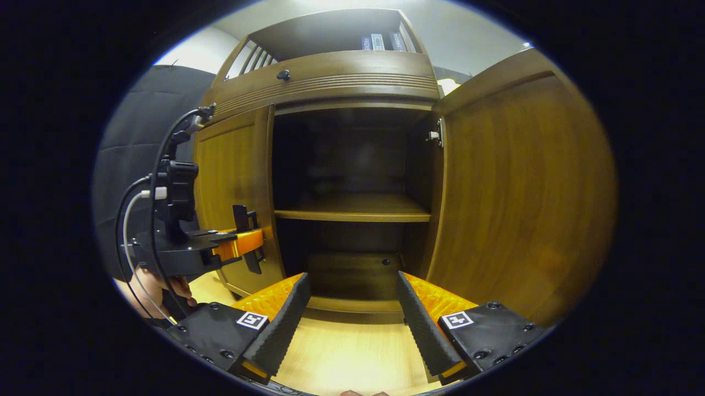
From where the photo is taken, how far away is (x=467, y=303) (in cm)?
7.7

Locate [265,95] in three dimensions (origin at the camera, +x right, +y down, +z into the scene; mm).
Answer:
(-175, -241, 258)

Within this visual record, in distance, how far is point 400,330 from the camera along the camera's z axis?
37.0 centimetres

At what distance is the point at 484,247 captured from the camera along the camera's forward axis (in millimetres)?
146

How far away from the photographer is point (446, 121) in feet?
0.734

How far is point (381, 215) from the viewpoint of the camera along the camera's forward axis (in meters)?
0.314

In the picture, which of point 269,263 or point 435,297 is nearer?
point 435,297

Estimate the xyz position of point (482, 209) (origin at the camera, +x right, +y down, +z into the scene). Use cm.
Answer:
(14.2, 0.9, 15.6)

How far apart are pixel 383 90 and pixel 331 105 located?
9.7 centimetres

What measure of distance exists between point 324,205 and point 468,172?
30.3 cm

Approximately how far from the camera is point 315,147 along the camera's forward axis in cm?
63.1

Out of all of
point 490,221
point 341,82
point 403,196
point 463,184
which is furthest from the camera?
point 403,196

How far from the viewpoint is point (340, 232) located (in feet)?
2.323

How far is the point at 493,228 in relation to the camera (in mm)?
134

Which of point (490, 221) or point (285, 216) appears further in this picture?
point (285, 216)

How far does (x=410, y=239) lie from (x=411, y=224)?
5.4 cm

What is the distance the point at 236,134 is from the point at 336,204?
0.280 metres

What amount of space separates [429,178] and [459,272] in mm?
213

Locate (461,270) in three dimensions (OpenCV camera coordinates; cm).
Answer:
(14.4, 10.3, 18.5)

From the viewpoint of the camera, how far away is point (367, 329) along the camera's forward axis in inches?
15.01

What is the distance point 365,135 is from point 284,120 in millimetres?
354

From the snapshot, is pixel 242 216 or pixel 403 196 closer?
pixel 242 216

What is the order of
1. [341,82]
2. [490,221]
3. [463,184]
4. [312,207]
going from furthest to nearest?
[312,207] > [341,82] > [463,184] > [490,221]
